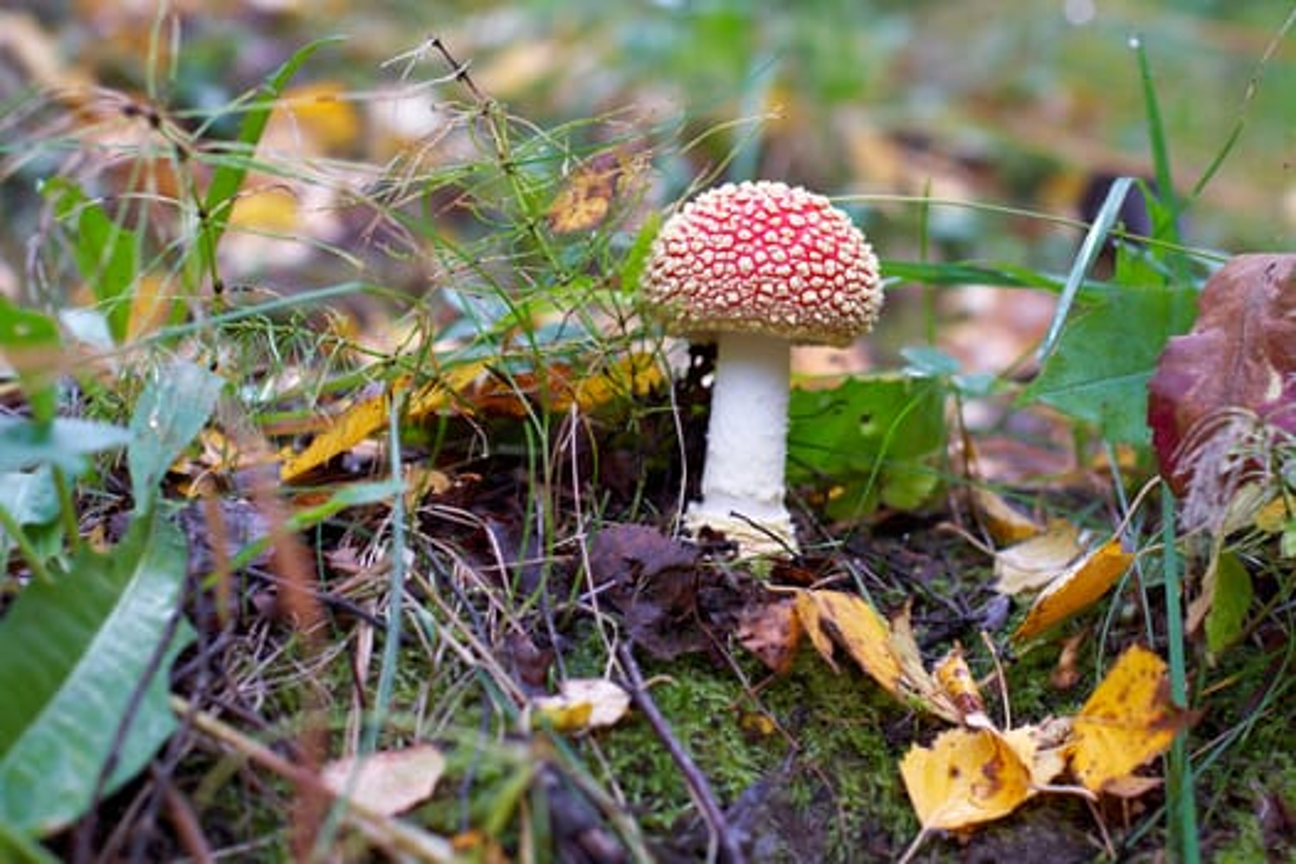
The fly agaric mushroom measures 0.07 m across.
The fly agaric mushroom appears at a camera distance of 0.55 m.
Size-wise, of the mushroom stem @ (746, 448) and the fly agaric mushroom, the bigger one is the fly agaric mushroom.
